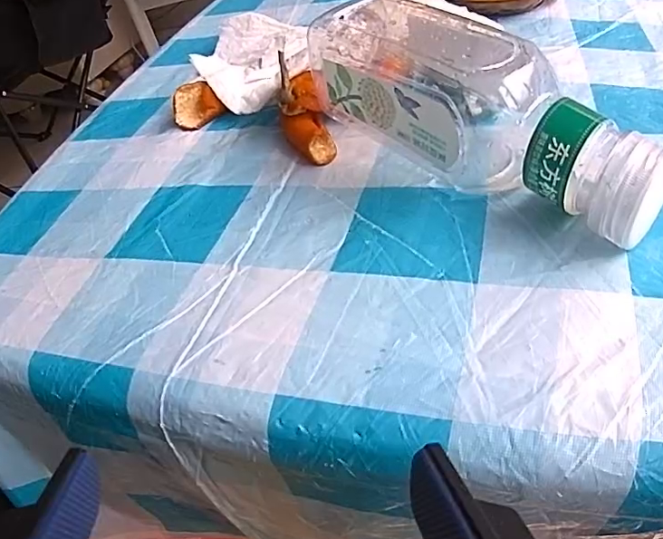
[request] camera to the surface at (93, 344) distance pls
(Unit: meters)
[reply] That's 0.198 meters.
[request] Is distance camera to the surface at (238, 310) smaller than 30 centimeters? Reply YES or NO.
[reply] YES
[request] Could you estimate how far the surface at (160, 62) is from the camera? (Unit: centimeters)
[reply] The depth is 43.0 centimeters.
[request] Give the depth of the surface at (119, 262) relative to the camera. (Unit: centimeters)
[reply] It's 23.7 centimeters away.
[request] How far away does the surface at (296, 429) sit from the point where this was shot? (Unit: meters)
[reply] Approximately 0.162 meters.
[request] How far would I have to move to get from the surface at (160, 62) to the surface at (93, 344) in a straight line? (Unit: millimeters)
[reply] Looks like 313 millimeters.
